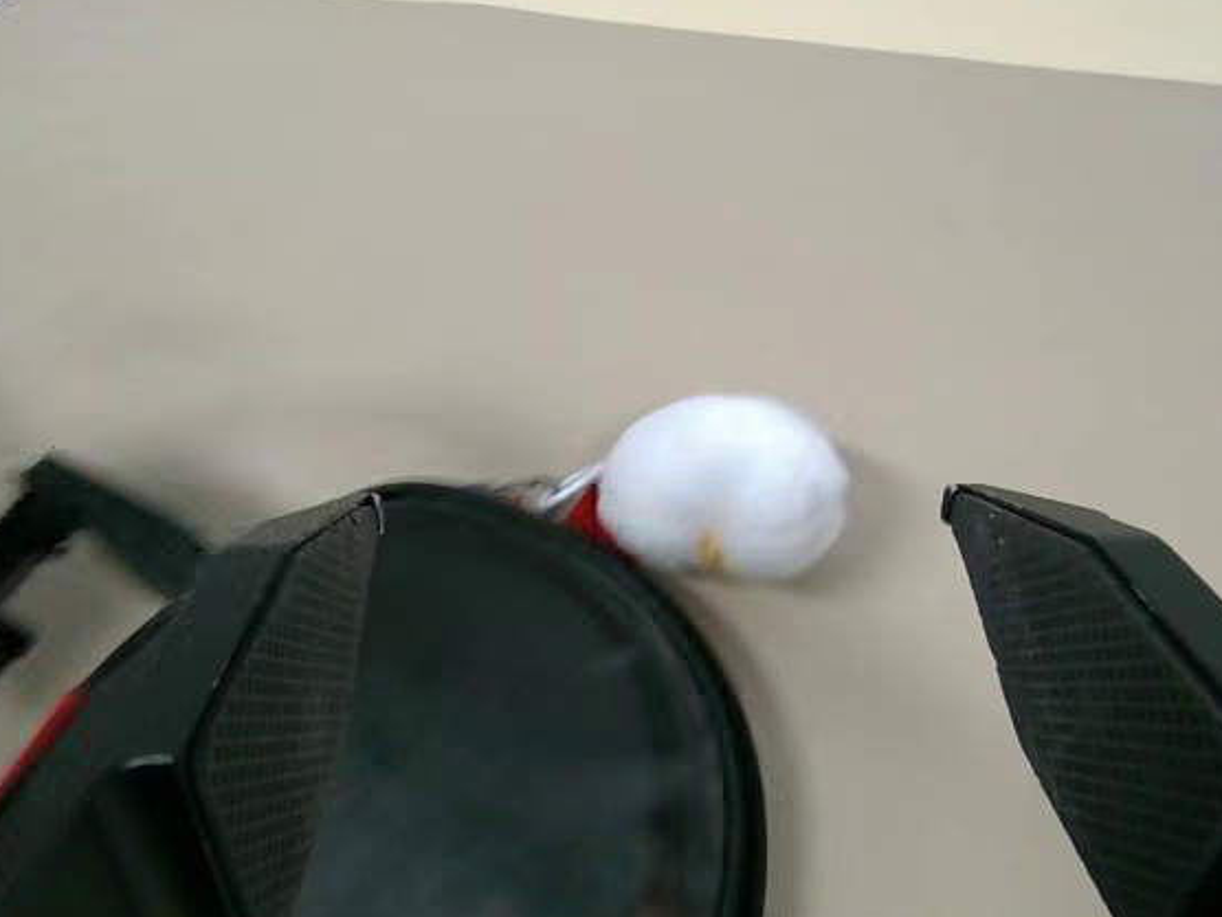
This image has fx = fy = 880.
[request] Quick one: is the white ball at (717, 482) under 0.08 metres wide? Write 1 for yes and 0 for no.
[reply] 1
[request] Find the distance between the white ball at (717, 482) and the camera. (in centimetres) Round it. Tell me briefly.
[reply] Along the camera's viewing axis, the white ball at (717, 482) is 22 centimetres out.
